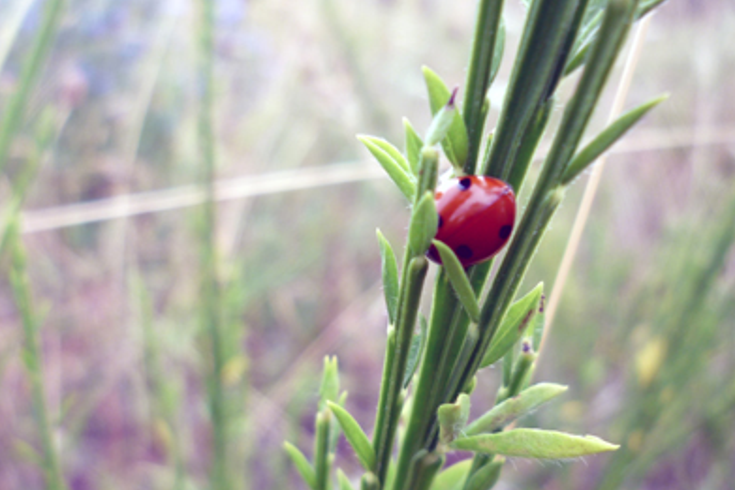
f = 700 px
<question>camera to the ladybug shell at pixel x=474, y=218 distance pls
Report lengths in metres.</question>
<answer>0.044 metres</answer>
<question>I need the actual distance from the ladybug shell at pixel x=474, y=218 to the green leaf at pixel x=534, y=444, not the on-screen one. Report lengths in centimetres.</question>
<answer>1.5 centimetres</answer>
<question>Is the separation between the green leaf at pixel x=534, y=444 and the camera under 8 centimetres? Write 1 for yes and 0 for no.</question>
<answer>1</answer>
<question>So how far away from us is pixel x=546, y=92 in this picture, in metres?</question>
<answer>0.040 metres</answer>
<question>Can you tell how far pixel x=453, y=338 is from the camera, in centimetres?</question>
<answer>4.6 centimetres</answer>
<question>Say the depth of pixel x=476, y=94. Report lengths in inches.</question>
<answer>1.6 inches</answer>
